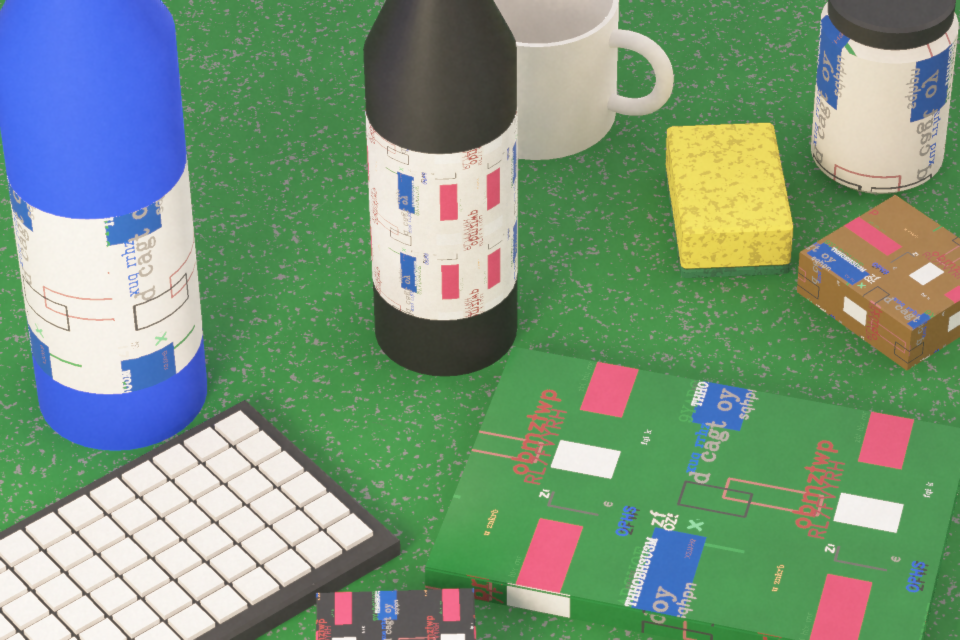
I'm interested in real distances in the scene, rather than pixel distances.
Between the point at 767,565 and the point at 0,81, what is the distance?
435 mm

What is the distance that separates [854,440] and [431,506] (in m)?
0.216

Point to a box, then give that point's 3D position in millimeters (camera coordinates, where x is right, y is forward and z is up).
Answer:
[888, 281], at (215, 1684, 20)

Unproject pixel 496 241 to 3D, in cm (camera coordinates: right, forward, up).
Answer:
(0.8, 162.9, 4.0)

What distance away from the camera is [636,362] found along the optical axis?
66.27 inches

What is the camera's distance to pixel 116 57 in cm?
148.2

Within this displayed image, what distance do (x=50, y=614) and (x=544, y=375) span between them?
29.0cm

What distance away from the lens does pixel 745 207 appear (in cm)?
172.3

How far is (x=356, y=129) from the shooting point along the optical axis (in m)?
1.830

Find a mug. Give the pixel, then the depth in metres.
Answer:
(574, 73), 1.773 metres

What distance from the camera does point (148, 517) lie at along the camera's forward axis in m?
1.578

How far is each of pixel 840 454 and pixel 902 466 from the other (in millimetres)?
32

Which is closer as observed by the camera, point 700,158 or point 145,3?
point 145,3

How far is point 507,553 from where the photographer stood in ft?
5.119

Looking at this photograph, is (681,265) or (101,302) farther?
(681,265)

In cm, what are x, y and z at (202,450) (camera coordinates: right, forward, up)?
(-14.0, 161.3, -6.6)

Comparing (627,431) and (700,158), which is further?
(700,158)

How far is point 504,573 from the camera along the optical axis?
155.0cm

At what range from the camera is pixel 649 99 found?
179.8 cm
